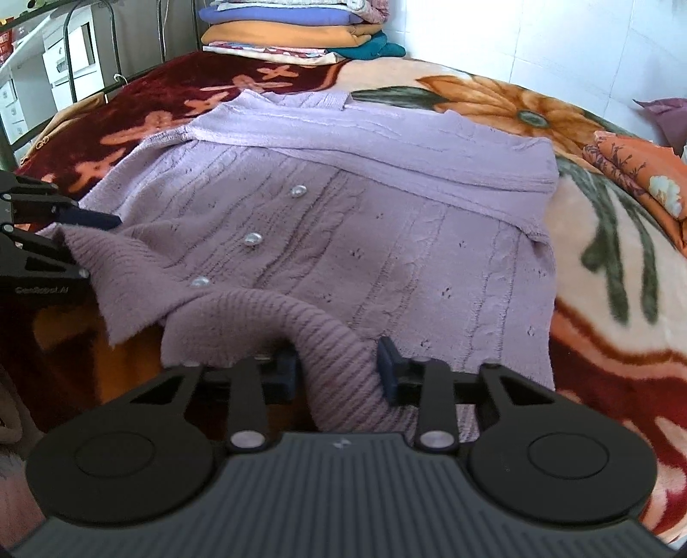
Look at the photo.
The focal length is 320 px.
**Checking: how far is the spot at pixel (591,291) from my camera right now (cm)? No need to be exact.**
23 cm

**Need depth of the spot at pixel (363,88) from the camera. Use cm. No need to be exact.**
59 cm

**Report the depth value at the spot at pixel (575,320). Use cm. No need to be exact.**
21 cm

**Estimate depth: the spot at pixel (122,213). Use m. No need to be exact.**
0.24 m

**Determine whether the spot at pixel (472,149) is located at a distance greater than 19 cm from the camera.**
yes

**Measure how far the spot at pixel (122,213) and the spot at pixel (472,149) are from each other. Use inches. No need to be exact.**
15 in

